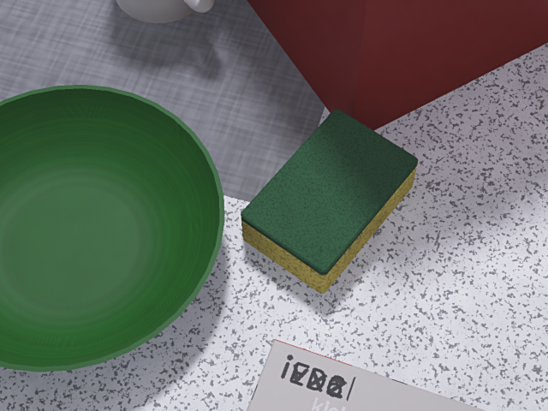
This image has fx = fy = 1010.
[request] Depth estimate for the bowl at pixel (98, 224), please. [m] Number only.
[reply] 0.633
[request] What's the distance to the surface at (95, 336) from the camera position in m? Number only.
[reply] 0.588
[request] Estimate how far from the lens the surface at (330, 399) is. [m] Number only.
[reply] 0.516
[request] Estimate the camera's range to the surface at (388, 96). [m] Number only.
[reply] 0.643
